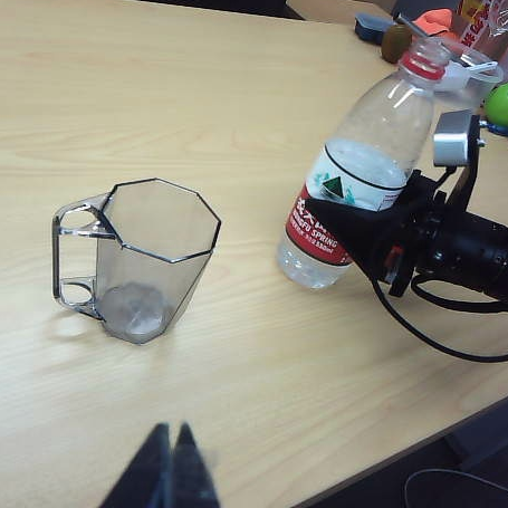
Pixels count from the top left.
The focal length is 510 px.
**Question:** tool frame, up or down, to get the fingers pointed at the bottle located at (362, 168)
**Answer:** Down.

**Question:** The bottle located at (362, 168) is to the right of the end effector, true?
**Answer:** Yes.

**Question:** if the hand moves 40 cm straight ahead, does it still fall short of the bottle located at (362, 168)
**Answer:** No.

